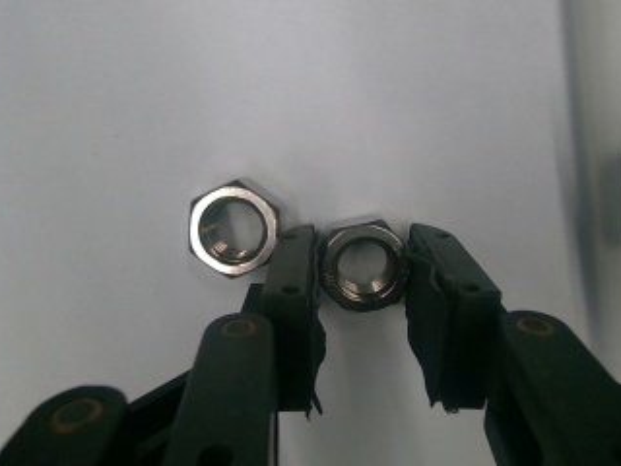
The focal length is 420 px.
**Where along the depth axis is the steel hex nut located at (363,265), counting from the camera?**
Approximately 10.2 cm.

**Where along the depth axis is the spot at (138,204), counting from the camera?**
Approximately 10.8 cm.

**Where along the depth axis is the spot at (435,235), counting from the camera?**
Approximately 8.4 cm.

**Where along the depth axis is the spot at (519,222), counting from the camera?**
Approximately 10.5 cm.

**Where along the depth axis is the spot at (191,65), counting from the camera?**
Approximately 10.2 cm.

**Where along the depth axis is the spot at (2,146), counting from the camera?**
Approximately 10.6 cm.

